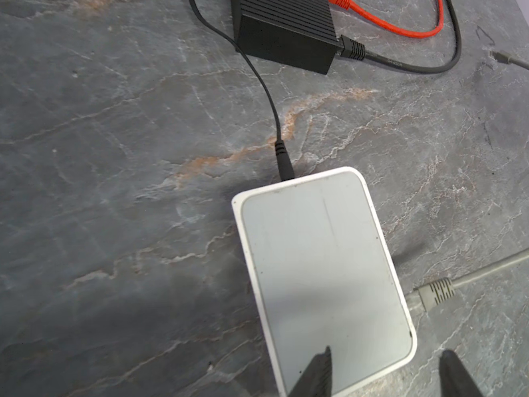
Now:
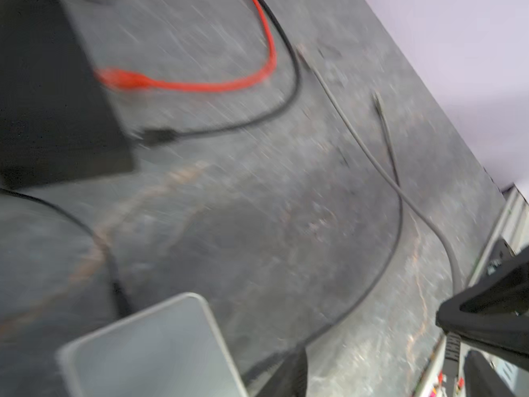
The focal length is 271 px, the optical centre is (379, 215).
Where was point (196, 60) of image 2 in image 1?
[382, 2]
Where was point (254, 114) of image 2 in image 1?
[419, 65]
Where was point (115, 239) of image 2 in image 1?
[298, 124]
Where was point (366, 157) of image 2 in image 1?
[508, 145]
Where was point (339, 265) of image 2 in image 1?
[474, 240]
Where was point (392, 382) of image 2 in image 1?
[512, 395]
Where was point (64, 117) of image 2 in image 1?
out of view
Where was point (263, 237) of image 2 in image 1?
[412, 179]
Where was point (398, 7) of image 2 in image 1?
out of view
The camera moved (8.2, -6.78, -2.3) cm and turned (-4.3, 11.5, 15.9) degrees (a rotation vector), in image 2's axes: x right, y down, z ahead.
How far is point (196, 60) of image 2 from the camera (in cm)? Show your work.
In image 1: (382, 2)
Lens distortion: small, but non-square pixels can throw off triangulation
Depth by eye ≈ 29.4 cm
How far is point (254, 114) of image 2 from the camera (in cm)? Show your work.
In image 1: (419, 65)
Lens distortion: small, but non-square pixels can throw off triangulation
Depth by eye ≈ 31.0 cm
